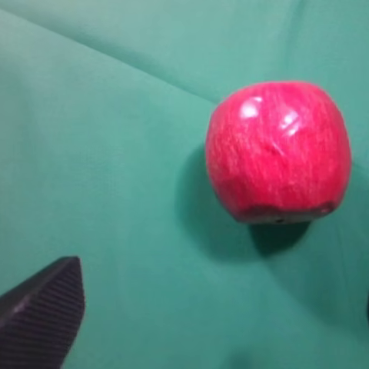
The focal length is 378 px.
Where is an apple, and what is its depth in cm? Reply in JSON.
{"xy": [279, 151], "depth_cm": 16.8}
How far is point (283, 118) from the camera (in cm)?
17.1
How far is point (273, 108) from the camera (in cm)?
17.3
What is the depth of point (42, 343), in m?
0.096
